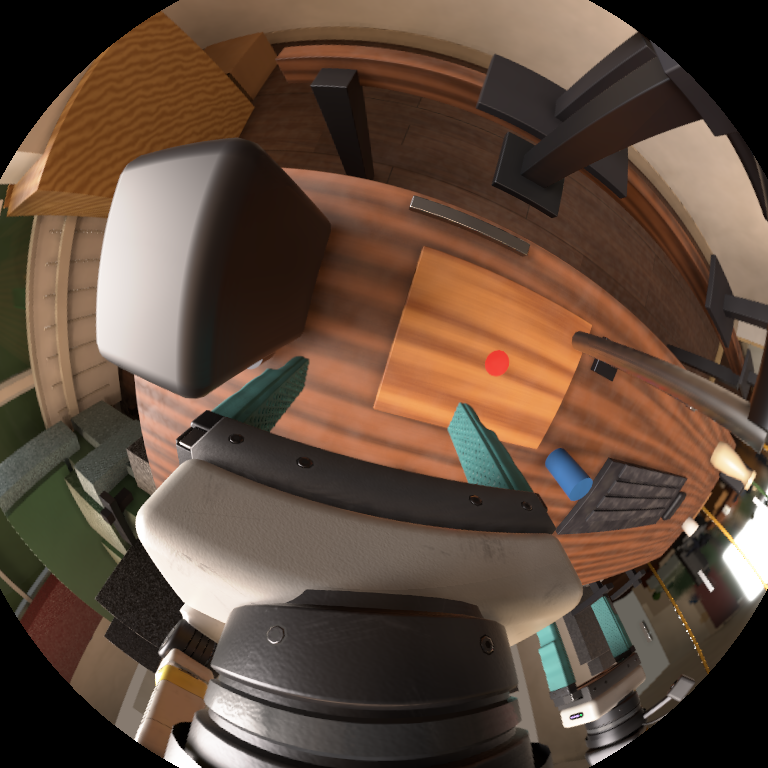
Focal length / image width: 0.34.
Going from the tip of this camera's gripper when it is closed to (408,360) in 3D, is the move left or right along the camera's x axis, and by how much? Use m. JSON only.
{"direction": "right", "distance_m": 0.032}

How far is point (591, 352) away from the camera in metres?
0.13

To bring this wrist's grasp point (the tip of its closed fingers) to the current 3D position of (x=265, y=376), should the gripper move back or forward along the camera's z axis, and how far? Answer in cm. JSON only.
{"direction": "back", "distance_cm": 5.6}

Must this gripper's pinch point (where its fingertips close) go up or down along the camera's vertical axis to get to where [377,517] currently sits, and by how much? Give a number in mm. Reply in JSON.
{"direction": "down", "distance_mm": 23}

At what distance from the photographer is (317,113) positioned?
0.72 metres

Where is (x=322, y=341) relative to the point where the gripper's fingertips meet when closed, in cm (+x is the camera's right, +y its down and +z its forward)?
(-7.8, -6.3, 14.5)

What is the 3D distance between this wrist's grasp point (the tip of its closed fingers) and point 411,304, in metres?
0.16

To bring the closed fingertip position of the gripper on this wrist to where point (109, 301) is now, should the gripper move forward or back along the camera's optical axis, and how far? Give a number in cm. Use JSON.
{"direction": "back", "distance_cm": 8.7}

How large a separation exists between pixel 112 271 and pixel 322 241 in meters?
0.21

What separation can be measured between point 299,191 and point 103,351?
19.0 centimetres

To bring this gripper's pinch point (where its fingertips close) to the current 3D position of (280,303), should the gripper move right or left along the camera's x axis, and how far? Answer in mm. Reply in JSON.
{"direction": "left", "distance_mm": 87}

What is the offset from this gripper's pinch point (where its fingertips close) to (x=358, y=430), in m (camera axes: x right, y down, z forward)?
(-0.035, 0.059, 0.189)

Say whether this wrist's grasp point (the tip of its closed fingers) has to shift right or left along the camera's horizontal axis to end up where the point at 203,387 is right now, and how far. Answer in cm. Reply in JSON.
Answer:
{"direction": "left", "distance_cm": 10.4}

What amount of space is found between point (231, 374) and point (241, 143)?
143 millimetres

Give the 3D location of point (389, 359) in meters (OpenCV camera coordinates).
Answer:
(0.007, -0.031, 0.327)

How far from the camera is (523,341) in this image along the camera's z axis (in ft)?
1.03

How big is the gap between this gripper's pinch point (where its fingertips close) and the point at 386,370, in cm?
14.9

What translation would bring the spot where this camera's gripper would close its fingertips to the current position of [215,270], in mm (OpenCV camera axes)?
(-84, -66, -81)

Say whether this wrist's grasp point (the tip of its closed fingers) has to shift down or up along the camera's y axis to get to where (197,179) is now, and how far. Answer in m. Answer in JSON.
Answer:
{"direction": "up", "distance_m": 0.111}

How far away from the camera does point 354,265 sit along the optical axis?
0.30 m
